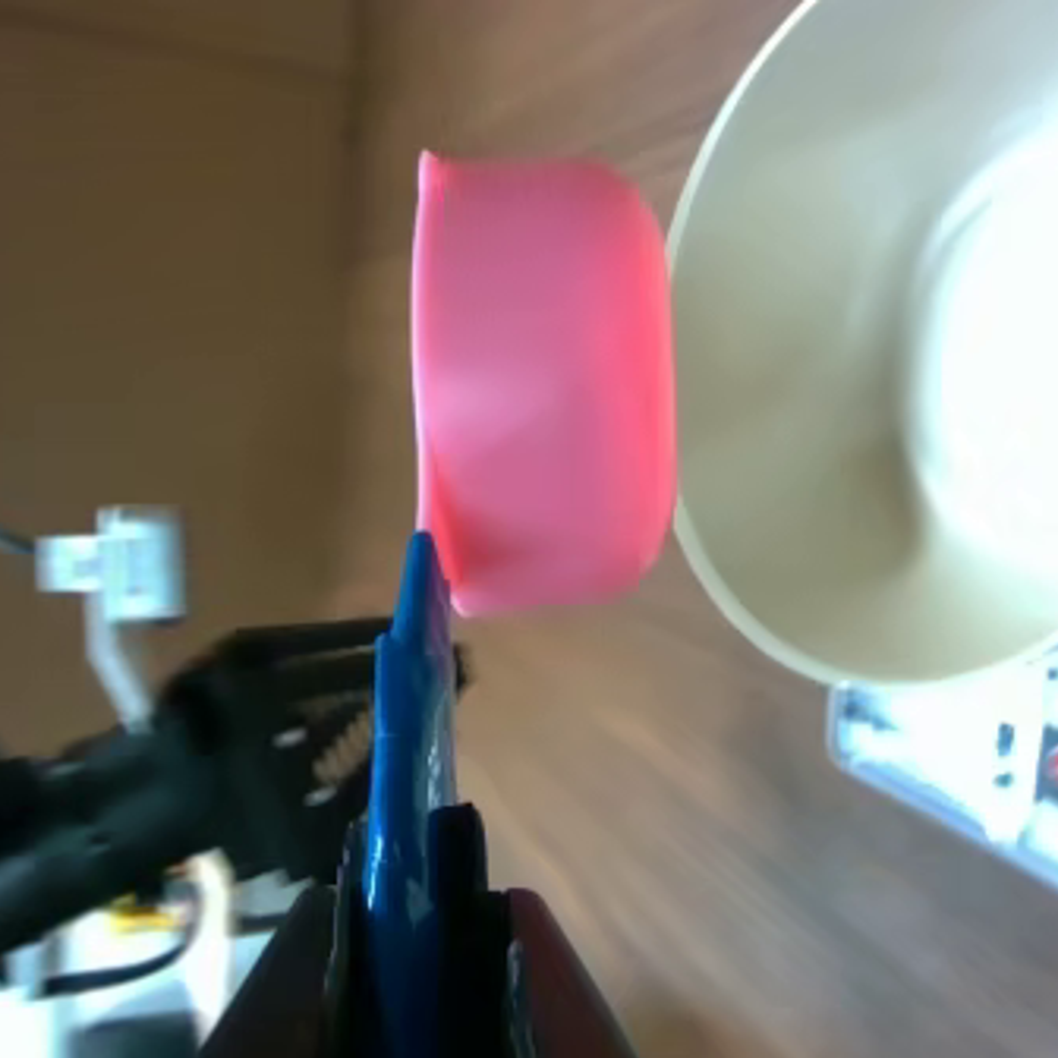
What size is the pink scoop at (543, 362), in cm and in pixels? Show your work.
Actual span ~ 6.2 cm
Opposite edges: (543, 162), (543, 602)
Span in pixels = 602 - 162 = 440 px
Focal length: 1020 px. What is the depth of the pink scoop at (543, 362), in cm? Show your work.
Distance = focal length * actual span / span in pixels = 1020 * 6.2 / 440 = 14.4 cm
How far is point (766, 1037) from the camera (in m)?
0.422
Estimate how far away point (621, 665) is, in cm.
51.9
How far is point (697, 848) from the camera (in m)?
0.463
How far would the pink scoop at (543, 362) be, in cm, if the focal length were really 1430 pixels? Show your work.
Distance = focal length * actual span / span in pixels = 1430 * 6.2 / 440 = 20.1 cm
